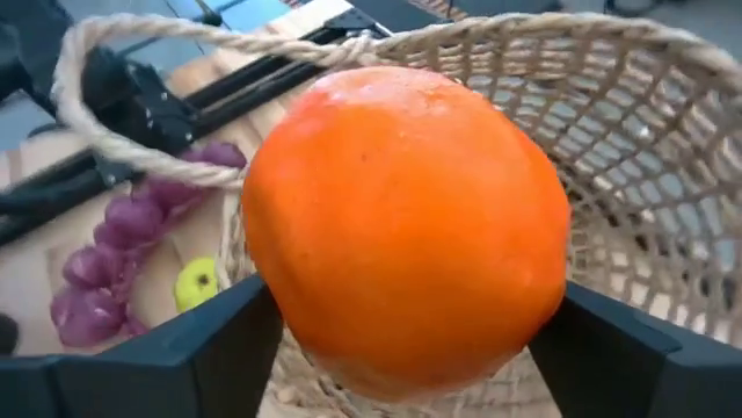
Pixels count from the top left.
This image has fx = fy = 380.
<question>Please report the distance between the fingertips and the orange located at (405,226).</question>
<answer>46mm from the fingertips.</answer>
